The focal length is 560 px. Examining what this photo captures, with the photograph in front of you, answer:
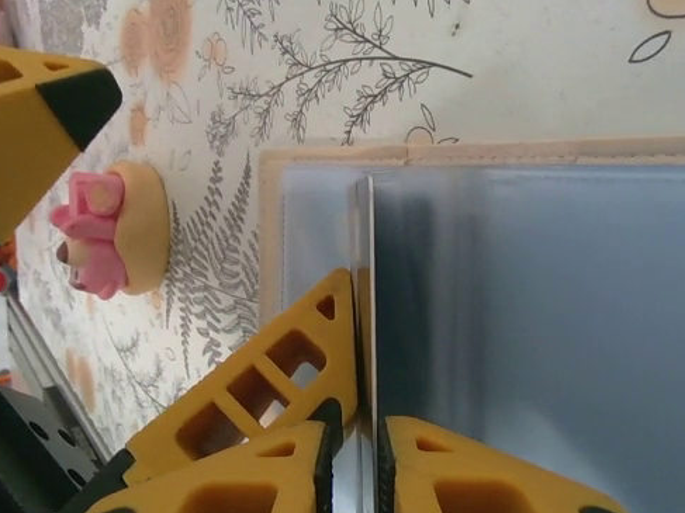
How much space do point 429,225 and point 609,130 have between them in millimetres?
43

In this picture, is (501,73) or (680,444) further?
(501,73)

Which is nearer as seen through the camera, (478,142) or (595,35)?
(595,35)

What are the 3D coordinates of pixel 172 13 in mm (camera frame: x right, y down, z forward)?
(-69, -99, 223)

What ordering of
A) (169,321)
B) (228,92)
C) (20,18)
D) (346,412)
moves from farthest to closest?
(20,18) > (169,321) > (228,92) > (346,412)

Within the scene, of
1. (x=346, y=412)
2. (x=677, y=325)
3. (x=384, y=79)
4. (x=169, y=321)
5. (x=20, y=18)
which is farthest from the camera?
(x=20, y=18)

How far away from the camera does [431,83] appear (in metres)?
0.12

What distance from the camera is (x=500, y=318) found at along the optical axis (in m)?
0.11

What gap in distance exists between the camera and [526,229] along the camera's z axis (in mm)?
105

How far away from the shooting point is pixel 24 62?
0.15 m

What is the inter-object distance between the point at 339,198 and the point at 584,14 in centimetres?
7.7

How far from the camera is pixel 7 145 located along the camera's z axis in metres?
0.15

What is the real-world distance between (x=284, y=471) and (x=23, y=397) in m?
0.11

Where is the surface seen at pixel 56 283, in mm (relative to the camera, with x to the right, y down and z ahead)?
(-220, 20, 429)

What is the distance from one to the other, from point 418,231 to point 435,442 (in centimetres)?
5.7

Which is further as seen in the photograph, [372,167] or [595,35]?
[372,167]

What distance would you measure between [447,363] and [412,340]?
1.1 centimetres

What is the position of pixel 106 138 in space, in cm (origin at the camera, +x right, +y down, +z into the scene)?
(-12.9, -6.5, 30.3)

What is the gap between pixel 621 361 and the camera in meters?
0.09

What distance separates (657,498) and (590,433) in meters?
0.01

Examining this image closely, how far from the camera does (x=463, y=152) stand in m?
0.12

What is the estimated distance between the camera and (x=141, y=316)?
0.29m

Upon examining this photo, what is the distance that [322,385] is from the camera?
0.363 ft
